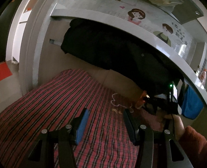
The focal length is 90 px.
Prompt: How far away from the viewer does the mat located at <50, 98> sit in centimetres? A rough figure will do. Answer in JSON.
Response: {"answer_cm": 21}

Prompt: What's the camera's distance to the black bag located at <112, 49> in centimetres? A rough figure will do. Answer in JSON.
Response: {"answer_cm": 34}

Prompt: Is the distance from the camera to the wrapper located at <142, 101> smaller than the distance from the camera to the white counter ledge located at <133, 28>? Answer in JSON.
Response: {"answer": false}

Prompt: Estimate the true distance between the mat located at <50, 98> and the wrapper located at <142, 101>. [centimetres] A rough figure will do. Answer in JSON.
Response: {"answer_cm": 36}

